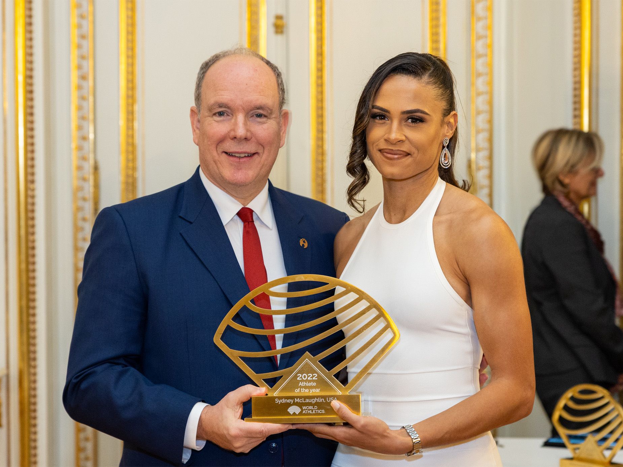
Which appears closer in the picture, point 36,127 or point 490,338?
point 490,338

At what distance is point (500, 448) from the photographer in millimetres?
2524

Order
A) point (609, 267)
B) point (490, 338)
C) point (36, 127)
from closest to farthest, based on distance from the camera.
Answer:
1. point (490, 338)
2. point (36, 127)
3. point (609, 267)

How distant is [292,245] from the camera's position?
6.27 feet

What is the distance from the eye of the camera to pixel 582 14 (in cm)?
356

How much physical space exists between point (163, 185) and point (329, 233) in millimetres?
1279

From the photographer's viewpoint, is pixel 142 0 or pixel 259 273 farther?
pixel 142 0

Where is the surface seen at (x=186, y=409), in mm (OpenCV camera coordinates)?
(-315, 444, 1618)

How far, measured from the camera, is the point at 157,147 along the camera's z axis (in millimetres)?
3035

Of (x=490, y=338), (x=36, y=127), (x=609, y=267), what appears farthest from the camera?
(x=609, y=267)

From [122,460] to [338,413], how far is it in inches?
31.3

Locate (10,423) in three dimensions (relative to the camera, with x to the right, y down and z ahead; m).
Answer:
(-1.31, 0.83, 2.77)

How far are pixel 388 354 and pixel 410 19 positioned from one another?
203 centimetres

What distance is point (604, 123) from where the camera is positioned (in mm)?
3619

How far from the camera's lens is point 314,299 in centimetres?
180

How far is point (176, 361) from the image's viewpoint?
5.76ft

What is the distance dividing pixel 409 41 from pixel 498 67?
473mm

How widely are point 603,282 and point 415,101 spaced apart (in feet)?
6.48

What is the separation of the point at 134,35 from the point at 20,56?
515 mm

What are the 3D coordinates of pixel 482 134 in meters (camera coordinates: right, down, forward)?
(0.86, -0.50, 3.25)

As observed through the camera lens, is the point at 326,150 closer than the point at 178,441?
No

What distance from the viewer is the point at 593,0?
141 inches

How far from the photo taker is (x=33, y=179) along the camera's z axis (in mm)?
2816
